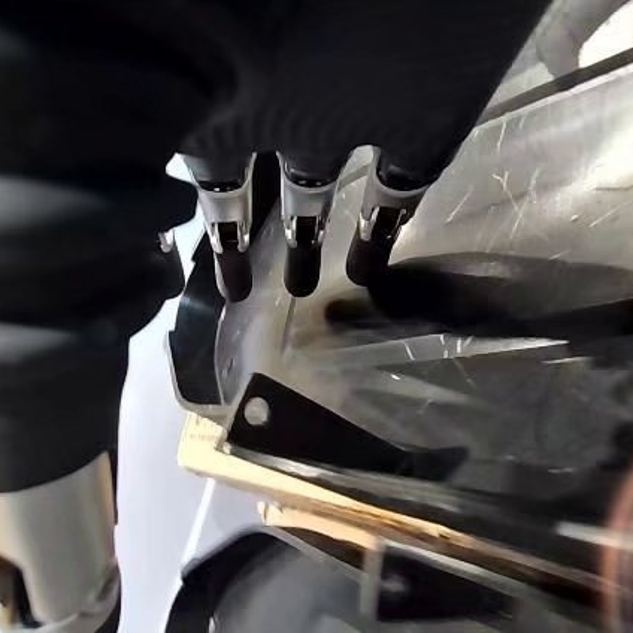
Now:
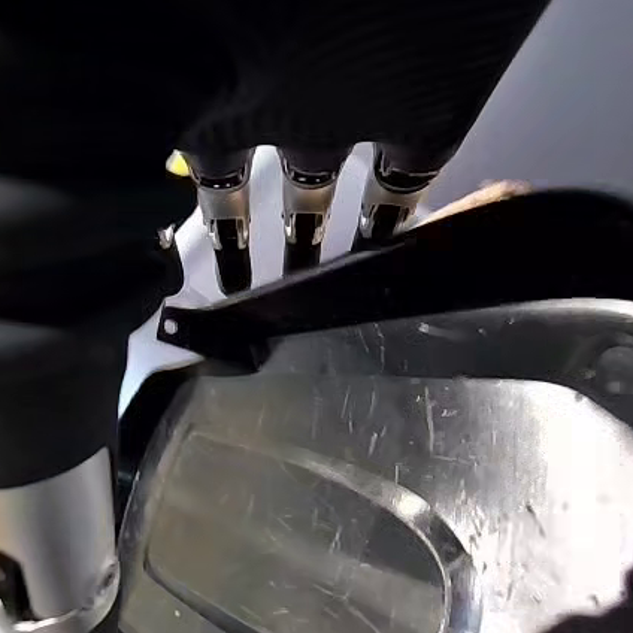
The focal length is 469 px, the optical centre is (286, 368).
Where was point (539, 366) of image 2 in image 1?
out of view
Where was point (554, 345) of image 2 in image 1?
out of view
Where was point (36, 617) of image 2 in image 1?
on the gripper
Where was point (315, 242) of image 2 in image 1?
on the gripper
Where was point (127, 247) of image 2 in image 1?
on the gripper
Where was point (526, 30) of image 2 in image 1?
on the gripper
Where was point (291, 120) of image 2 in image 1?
on the gripper
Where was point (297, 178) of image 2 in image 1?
on the gripper
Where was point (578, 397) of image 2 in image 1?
out of view
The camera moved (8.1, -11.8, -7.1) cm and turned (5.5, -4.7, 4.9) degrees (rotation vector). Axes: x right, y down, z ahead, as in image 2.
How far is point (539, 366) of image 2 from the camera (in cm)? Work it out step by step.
In image 1: out of view, so can't triangulate
Estimated depth ≈ 12.7 cm
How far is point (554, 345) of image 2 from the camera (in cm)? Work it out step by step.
In image 1: out of view, so can't triangulate
Estimated depth ≈ 12.5 cm
